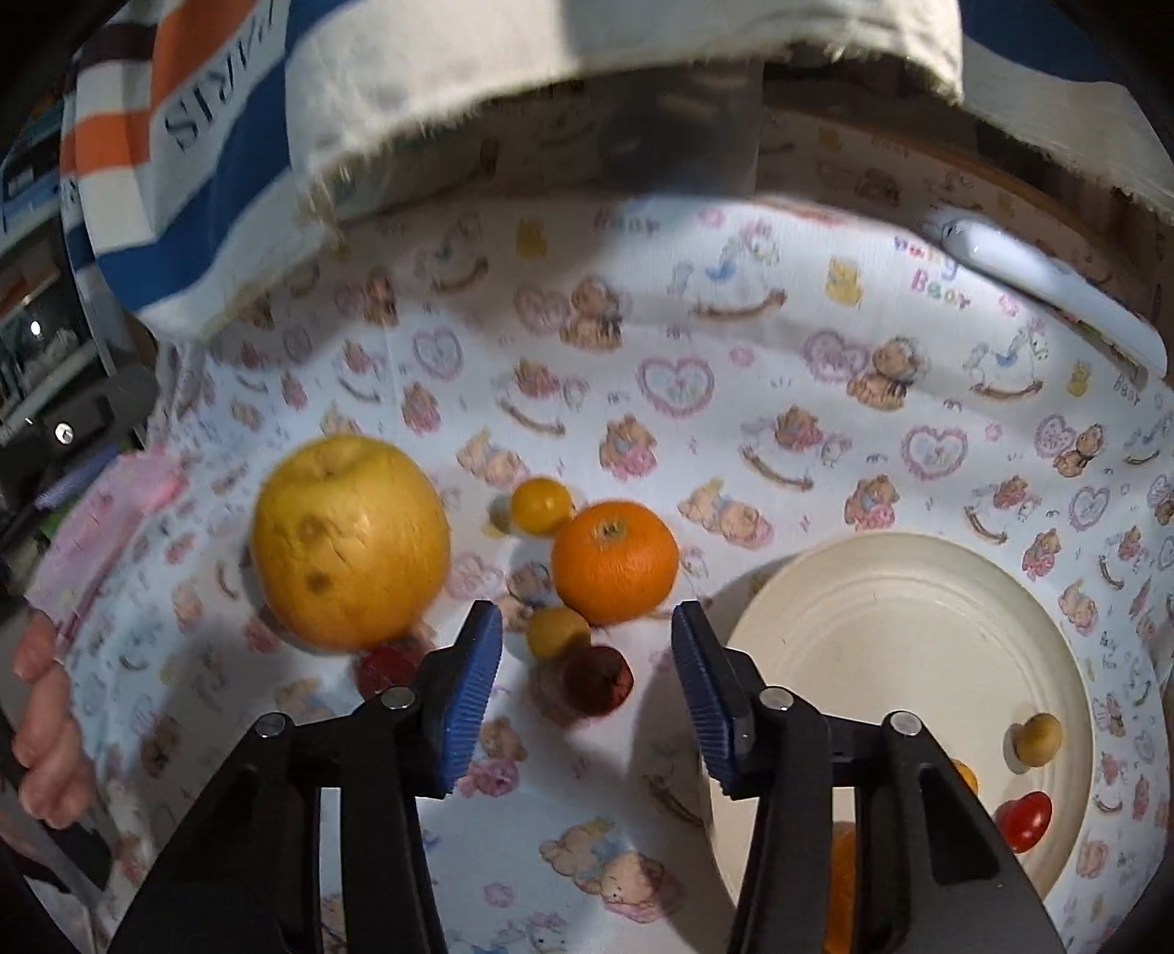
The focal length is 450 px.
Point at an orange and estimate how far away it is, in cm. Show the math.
Pixel: (615, 562)
Opposite edges: (555, 590), (671, 532)
Span in the image = √((671 - 555)² + (590 - 532)²) = 130 px
Actual span ≈ 4.9 cm
Depth = focal length · actual span / span in the image = 450 · 4.9 / 130 = 17.0 cm
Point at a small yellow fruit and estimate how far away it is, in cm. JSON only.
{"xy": [558, 632], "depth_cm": 16.0}
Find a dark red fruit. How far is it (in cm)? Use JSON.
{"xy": [596, 679], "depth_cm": 14.3}
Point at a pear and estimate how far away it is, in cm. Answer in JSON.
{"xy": [351, 540], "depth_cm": 13.6}
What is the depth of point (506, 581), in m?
0.199
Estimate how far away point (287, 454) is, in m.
0.284
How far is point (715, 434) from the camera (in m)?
0.211
